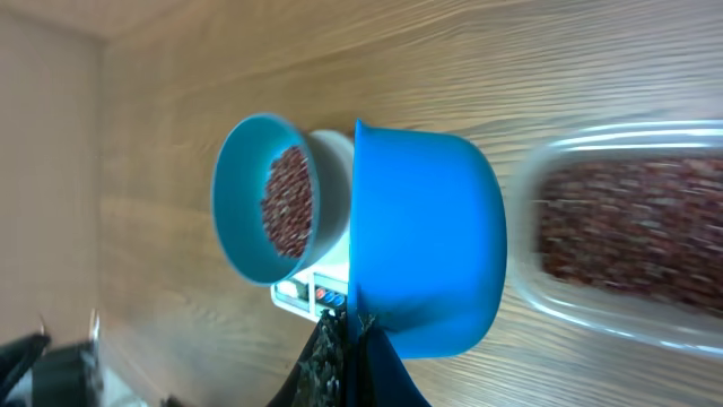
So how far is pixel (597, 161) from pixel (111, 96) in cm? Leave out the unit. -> 103.0
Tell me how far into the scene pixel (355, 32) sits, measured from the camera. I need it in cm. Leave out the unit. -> 41.7
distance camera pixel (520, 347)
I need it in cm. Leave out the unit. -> 30.9
